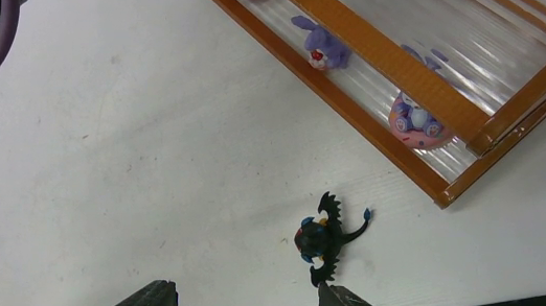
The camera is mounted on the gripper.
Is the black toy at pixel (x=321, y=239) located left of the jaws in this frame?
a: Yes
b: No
b
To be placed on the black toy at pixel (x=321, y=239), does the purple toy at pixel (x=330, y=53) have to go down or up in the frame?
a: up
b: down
b
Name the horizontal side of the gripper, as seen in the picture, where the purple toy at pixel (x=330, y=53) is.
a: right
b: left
a
